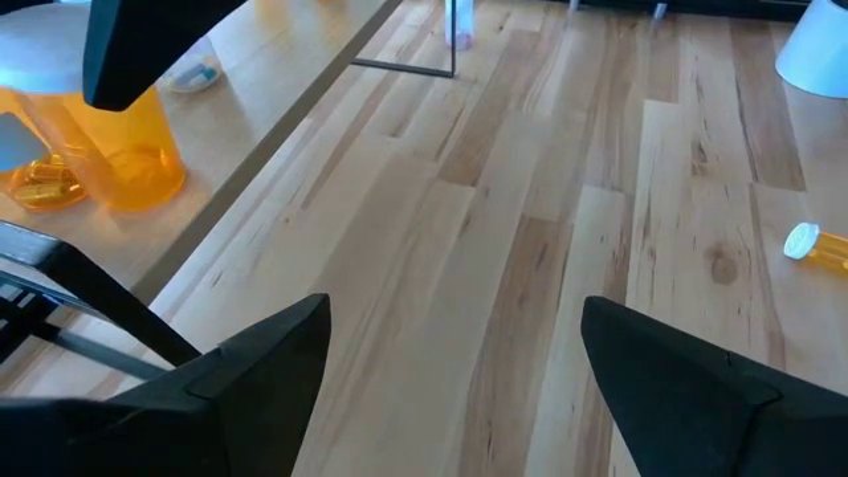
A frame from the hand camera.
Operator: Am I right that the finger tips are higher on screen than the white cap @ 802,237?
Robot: No.
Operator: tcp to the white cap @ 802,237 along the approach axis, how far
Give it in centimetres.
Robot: 19.8 cm.
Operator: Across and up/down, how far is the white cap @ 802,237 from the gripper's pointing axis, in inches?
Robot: Right: 10.4 in and down: 1.9 in.
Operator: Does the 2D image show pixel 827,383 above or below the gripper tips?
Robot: Below.
